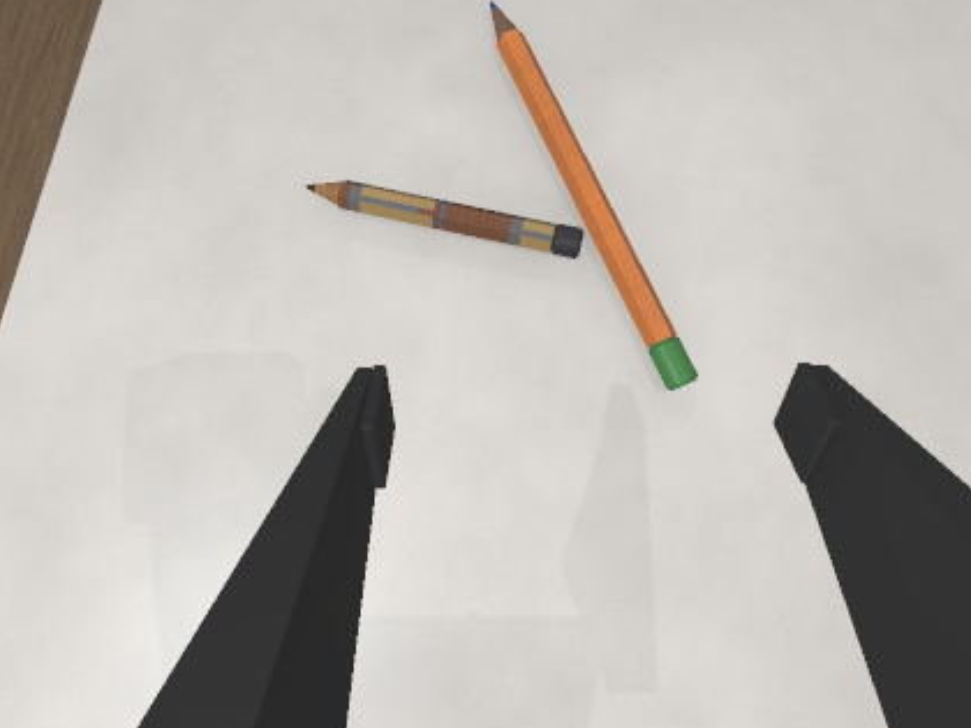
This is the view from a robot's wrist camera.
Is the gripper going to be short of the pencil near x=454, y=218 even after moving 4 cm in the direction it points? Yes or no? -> yes
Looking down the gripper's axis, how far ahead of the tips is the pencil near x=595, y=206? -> 8.2 cm
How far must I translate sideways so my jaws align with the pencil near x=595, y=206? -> right: 1.3 cm
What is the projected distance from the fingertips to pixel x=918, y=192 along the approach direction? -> 8.8 cm
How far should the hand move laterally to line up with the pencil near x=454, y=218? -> left: 3.0 cm
